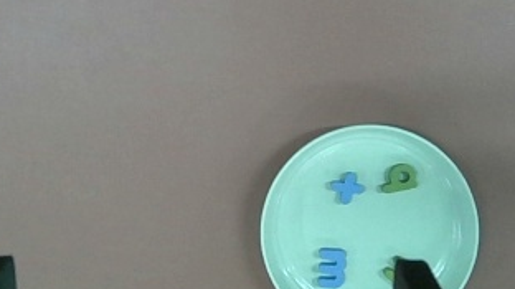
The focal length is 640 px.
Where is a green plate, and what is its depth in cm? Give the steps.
Position in the image: (332, 232)
Opposite edges: (273, 283), (460, 175)
Span in pixels = sqrt((460 - 273)**2 + (283 - 175)**2) = 216 px
Actual span ~ 20.0 cm
Distance from the camera = focal length * actual span / span in pixels = 640 * 20.0 / 216 = 59.3 cm
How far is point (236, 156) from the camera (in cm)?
61.6
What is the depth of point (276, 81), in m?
0.616
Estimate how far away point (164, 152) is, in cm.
61.7
